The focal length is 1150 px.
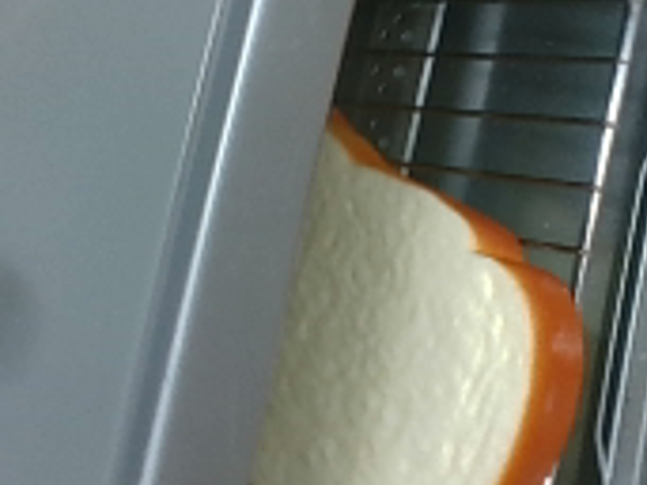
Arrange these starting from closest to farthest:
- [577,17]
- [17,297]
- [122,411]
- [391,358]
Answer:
1. [122,411]
2. [17,297]
3. [391,358]
4. [577,17]

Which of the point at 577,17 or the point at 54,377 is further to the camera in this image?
the point at 577,17

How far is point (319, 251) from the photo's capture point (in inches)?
13.56

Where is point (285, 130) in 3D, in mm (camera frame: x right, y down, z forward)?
(-8, -24, 251)

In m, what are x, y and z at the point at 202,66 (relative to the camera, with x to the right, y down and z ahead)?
(-0.026, -0.038, 0.253)

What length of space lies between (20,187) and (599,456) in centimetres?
18.1

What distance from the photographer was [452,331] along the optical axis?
0.308 metres

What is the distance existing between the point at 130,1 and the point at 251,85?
0.143ft

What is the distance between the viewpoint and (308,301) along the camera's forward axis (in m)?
0.344

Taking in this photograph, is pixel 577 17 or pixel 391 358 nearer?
pixel 391 358

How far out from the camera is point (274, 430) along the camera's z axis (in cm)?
34.3

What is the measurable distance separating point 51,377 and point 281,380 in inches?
3.67

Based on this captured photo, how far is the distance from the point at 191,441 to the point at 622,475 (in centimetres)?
15.3

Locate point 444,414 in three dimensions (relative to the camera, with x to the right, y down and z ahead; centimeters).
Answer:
(3.2, 4.5, 30.6)

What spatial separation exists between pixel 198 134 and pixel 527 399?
4.28 inches

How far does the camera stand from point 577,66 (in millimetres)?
394

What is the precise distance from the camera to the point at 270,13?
0.249m

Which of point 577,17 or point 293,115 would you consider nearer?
point 293,115

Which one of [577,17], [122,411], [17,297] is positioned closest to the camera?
[122,411]

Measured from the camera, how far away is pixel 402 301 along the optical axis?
32.0 cm

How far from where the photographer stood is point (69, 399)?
0.260m

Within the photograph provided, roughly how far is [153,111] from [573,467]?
169 millimetres

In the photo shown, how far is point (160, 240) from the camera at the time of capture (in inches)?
9.87
